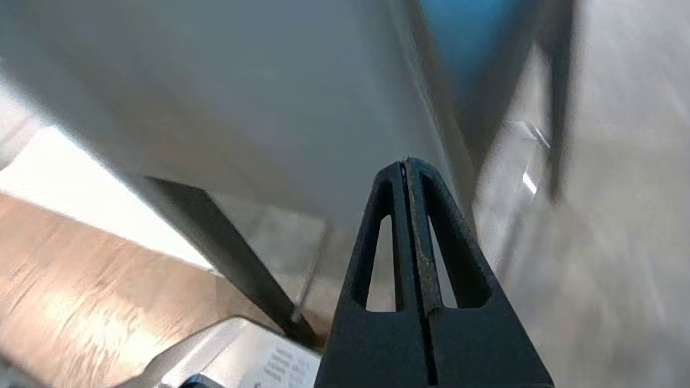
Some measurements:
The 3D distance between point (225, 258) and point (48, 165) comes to one hundred fifteen centimetres.
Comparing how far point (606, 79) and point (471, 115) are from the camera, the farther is point (606, 79).
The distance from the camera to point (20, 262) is one hundred twenty-four centimetres.
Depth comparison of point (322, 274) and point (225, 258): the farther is point (322, 274).
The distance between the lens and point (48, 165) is one hundred forty-six centimetres.
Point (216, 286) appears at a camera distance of one hundred centimetres.
